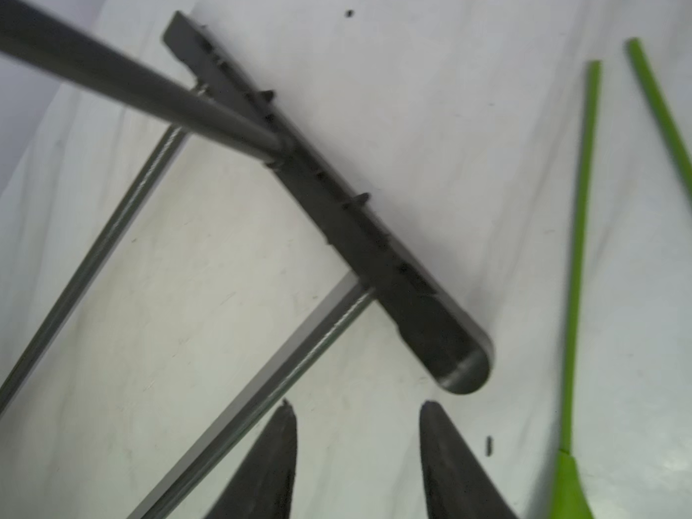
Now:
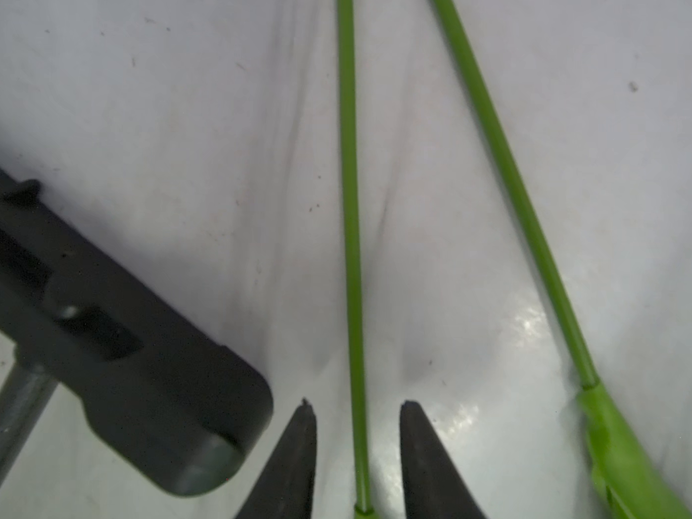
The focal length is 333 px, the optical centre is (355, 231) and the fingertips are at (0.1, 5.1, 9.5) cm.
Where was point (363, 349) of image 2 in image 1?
[577, 335]
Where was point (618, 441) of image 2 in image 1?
out of view
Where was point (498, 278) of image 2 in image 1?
out of view
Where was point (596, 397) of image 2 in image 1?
out of view
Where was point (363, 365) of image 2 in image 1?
[575, 347]
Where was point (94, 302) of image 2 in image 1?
[406, 261]
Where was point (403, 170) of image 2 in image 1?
[621, 216]
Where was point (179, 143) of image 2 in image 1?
[460, 182]
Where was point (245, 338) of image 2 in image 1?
[482, 310]
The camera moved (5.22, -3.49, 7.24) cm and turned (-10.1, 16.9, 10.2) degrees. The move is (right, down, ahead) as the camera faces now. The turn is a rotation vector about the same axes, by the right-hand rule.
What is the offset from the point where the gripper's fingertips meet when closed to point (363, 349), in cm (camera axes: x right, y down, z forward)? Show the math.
Same point in image 1: (577, 335)
Lens distortion: small
With the camera's turn undone = (577, 335) rotated by (10.1, -16.9, -10.2) degrees = (459, 238)
Shift in y = 238 - 349 = -111 px
Pixels from centre = 238 - 231 = 7 px
Depth = (focal length × move down - pixels from centre × move ahead) / shift = (333 × (-3.49) - 7 × 7.24) / (-111) = (-1162.17 - 50.68) / (-111) = -1212.85 / (-111) = 10.9 cm
Right of the camera ≈ 0.3 cm
Down from the camera ≈ 3.6 cm
Offset = (right, down, depth) - fingertips = (0.3, 3.6, 10.9) - (0.1, 5.1, 9.5) = (0.2, -1.5, 1.4) cm
Between the fingers? no
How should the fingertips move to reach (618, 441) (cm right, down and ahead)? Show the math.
Same point in image 1: out of view, so can't triangulate
Depth by eye ≈ 9.2 cm
Right of the camera ≈ 7.3 cm
Down from the camera ≈ 5.5 cm
Offset = (right, down, depth) - fingertips = (7.3, 5.5, 9.2) - (0.1, 5.1, 9.5) = (7.2, 0.4, -0.3) cm
Between the fingers? no
